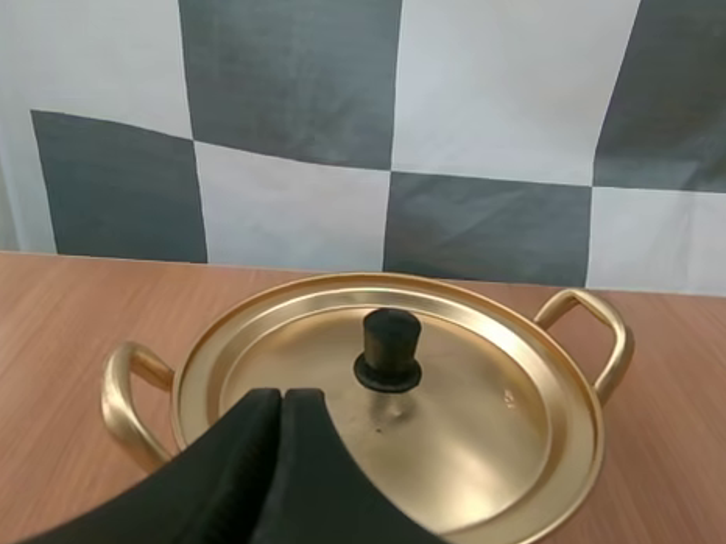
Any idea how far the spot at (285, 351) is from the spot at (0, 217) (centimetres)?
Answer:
40.1 cm.
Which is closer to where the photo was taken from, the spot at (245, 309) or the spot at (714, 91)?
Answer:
The spot at (245, 309).
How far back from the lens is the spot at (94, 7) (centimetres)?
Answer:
43.0 cm.
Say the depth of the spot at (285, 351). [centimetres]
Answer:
27.5 cm.
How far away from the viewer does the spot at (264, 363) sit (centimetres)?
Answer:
26.7 cm.
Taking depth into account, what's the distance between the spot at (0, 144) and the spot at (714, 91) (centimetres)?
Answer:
56.7 cm.
